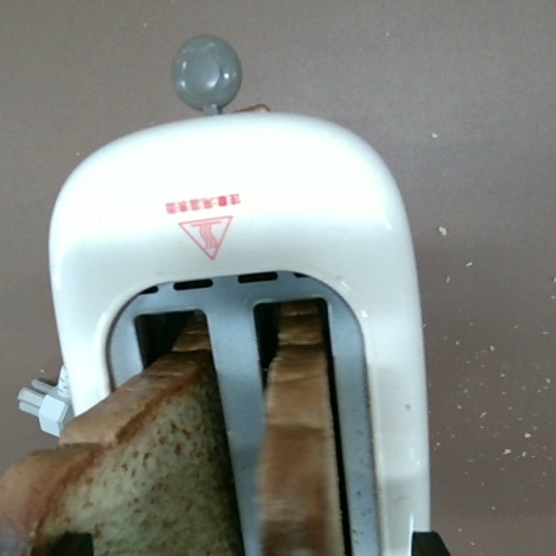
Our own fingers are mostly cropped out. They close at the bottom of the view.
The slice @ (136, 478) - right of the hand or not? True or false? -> False.
